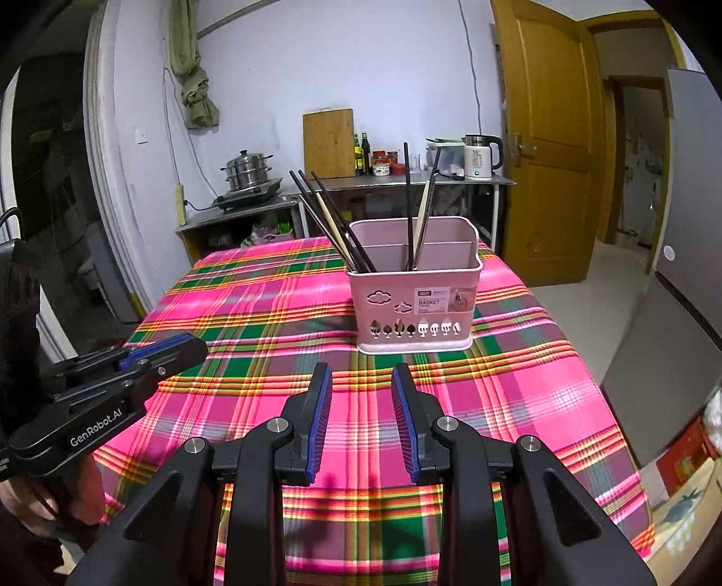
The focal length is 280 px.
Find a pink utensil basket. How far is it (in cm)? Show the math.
Location: (422, 310)
Opposite edges: (351, 288), (478, 282)
Size in pixels = sqrt((478 - 351)^2 + (288 - 282)^2) = 127 px
Actual size ≈ 13.7 cm
Distance = focal length * actual size / size in pixels = 280 * 13.7 / 127 = 30.2 cm
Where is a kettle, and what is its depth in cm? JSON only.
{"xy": [477, 151], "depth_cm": 111.6}
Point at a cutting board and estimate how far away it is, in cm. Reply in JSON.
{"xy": [329, 129], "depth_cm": 142.4}
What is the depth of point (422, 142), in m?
1.493
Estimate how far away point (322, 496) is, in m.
0.197
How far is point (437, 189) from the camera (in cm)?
150.4
